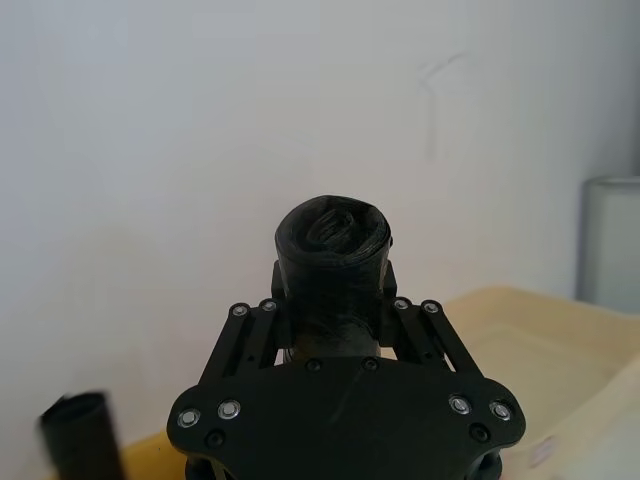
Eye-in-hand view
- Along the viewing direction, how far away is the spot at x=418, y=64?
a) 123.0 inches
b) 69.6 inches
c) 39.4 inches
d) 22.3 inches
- d
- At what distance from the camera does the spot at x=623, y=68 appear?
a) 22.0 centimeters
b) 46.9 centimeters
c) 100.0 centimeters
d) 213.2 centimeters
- c
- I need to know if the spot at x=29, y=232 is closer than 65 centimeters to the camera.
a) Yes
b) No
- a
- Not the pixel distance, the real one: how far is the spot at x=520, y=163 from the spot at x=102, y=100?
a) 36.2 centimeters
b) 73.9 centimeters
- b
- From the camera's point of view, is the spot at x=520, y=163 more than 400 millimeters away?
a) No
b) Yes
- b
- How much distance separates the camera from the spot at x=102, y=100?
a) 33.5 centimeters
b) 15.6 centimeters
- a
